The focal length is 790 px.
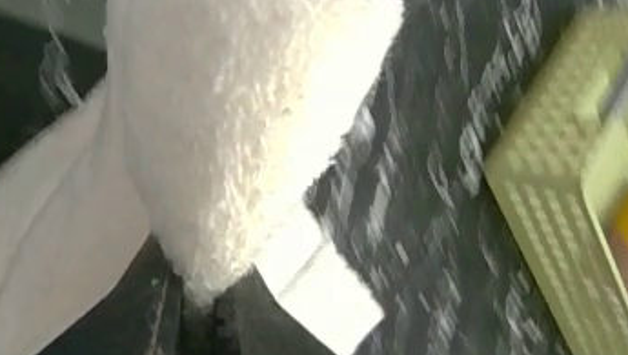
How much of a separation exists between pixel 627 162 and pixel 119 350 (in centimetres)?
75.6

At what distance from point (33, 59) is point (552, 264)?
1.484 feet

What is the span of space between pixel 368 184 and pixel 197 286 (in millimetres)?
419

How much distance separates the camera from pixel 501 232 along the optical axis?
2.127 ft

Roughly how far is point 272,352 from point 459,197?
52.9 cm

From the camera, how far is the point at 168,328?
0.092 m

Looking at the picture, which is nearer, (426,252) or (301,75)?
(301,75)

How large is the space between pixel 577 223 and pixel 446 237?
0.090 m

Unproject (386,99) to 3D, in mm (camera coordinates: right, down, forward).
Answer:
(46, -52, 525)

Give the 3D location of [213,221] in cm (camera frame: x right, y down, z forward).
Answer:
(-1.6, 0.7, 12.2)

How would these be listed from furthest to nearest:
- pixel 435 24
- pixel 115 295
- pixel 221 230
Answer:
pixel 435 24 → pixel 221 230 → pixel 115 295

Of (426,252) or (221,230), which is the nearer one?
(221,230)

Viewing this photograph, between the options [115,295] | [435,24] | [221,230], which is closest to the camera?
[115,295]

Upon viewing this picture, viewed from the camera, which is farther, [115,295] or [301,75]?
[301,75]

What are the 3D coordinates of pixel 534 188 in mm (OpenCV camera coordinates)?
(153, 7, 584)

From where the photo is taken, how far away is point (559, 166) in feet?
1.893

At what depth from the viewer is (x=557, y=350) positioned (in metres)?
0.745

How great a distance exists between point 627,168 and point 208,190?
0.719 metres

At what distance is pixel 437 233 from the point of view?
0.587 meters

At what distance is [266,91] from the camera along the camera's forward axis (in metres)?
0.123

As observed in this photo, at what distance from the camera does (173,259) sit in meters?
0.115

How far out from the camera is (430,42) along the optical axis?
0.551 meters

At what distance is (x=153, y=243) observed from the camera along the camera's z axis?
12.5 cm
